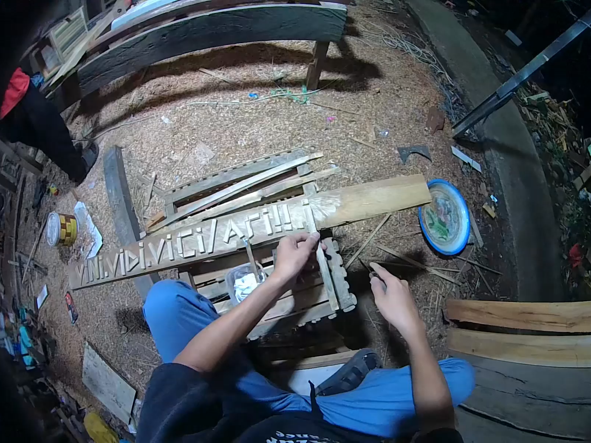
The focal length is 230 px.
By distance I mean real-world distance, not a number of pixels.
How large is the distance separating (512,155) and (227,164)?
6.609 feet

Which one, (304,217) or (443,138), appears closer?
(304,217)

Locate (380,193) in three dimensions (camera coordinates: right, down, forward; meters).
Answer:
(0.200, -0.067, 0.509)

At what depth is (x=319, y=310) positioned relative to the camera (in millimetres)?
500

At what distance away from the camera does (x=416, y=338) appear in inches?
11.82

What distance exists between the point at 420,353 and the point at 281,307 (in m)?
0.329

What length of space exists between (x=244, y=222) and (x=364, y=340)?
767mm

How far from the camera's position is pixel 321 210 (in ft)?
1.665

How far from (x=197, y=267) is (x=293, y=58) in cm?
119.0

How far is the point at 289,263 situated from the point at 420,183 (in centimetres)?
38.9

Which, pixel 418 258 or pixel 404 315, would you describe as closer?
pixel 404 315

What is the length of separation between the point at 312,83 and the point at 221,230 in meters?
0.944

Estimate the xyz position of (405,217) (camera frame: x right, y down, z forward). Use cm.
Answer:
(50.3, -2.0, 96.6)

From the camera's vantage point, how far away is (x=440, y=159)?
1.068m

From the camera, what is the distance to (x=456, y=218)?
1.008 meters

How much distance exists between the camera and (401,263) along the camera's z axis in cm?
93.9

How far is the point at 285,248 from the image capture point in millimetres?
434

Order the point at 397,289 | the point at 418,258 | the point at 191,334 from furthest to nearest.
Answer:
the point at 418,258, the point at 397,289, the point at 191,334

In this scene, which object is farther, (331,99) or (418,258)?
(331,99)

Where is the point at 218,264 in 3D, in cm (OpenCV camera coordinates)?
(-19.3, 10.3, 53.7)

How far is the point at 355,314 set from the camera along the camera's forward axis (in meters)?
0.927

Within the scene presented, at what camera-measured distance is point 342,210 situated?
19.95 inches

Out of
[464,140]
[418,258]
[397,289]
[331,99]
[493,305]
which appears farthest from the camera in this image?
[464,140]
